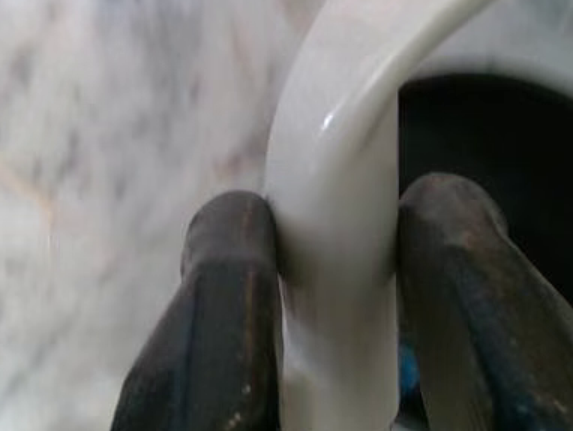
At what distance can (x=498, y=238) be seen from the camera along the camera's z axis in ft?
0.245

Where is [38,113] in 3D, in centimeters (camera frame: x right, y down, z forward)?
(-31.8, -13.0, 76.4)

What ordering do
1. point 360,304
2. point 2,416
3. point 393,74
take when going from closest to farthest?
1. point 393,74
2. point 360,304
3. point 2,416

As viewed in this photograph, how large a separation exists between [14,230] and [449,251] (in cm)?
73.8

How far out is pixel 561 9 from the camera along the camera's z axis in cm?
80.8

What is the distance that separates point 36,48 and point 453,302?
2.744 ft

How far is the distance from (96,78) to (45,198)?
0.170m

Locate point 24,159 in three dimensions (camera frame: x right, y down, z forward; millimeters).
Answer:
(-328, -68, 746)

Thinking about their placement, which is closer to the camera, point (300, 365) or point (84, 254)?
point (300, 365)

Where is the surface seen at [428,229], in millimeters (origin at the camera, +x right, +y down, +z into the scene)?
(19, 2, 80)

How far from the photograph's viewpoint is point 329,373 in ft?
0.351

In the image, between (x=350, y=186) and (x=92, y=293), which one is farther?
(x=92, y=293)

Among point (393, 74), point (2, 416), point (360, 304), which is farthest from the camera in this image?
point (2, 416)

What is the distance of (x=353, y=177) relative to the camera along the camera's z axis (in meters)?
0.082

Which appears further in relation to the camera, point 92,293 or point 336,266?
point 92,293

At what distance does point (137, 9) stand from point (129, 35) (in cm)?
3.9

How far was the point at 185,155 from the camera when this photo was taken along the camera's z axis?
2.430 feet

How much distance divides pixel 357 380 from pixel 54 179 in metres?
0.701

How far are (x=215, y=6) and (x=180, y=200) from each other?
27.2 centimetres

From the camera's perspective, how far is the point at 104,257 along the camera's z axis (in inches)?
27.90

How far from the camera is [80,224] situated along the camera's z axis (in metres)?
0.721

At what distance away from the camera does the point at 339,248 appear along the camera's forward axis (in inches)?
3.51

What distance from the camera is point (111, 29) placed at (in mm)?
795
